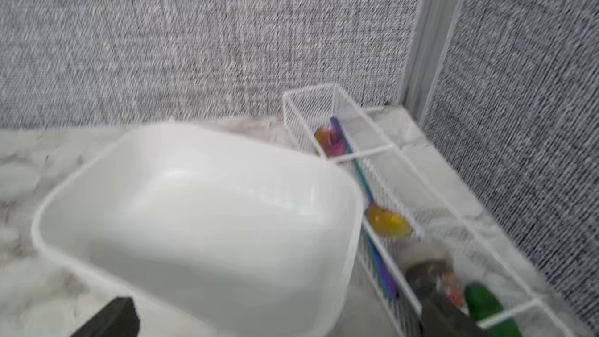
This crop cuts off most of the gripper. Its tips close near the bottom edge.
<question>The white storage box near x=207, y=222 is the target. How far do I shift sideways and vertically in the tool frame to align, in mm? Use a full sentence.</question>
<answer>To center the white storage box near x=207, y=222 on the tool axis, the gripper moves 76 mm left and 114 mm down.</answer>
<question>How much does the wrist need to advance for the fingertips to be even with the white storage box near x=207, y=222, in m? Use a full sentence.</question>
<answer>The approach depth from the fingertips to the white storage box near x=207, y=222 is about 0.181 m.</answer>
